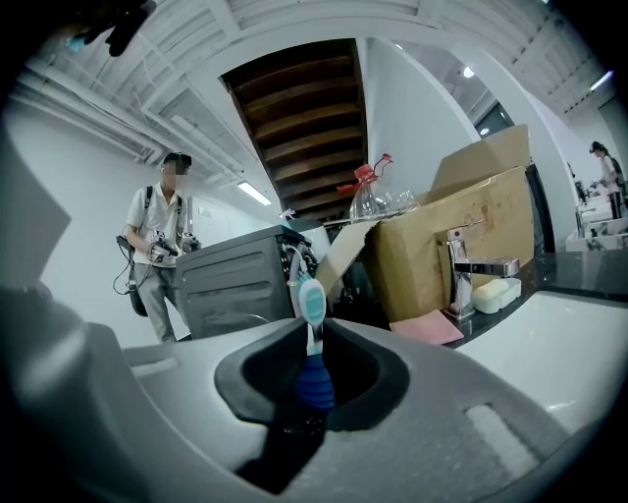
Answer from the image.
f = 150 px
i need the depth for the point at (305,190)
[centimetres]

approx. 185.5 centimetres

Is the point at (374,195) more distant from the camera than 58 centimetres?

nope

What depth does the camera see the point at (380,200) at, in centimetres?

approx. 39.9 centimetres

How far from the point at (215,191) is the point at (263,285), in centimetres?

approx. 279.0 centimetres

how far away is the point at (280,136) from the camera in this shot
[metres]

approx. 1.347 metres

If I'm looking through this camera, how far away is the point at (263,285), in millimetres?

approx. 432 millimetres

